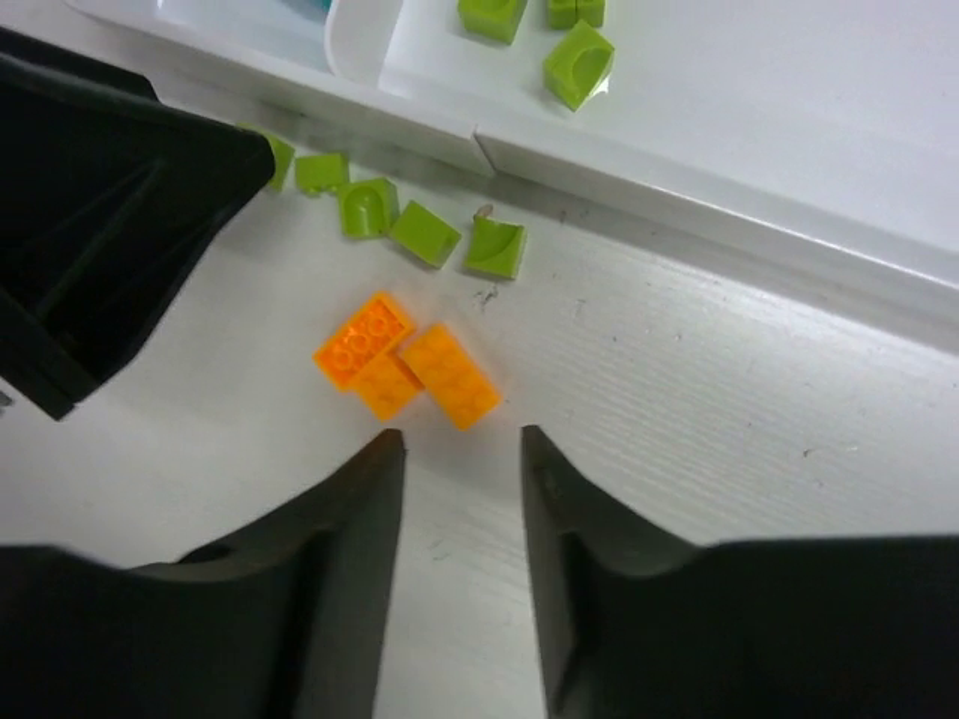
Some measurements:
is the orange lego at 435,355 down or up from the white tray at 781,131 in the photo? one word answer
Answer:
down
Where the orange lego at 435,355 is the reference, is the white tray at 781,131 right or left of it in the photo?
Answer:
right
